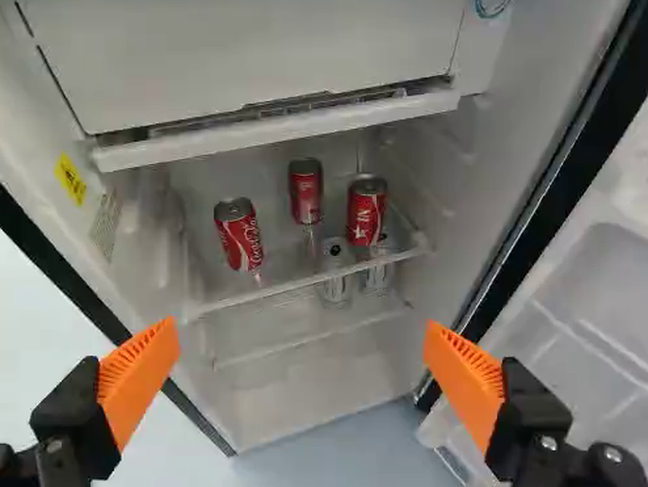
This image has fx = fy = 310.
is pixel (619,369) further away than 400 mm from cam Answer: No.
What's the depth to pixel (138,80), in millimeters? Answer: 228 mm.
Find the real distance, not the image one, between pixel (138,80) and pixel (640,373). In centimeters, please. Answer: Estimated: 44.5 cm.
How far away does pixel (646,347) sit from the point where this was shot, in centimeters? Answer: It's about 23.9 cm away.
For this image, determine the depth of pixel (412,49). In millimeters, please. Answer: Roughly 293 mm.
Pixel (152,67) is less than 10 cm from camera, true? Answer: No.
